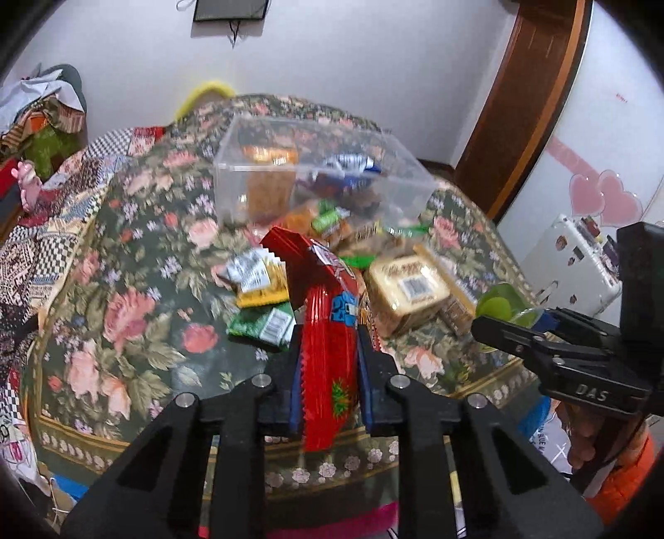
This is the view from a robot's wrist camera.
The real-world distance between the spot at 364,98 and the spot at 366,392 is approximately 186 centimeters.
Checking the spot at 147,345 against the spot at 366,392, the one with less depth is the spot at 366,392.
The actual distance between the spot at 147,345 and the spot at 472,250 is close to 42 centimeters.
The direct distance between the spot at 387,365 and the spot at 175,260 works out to 22 centimeters.
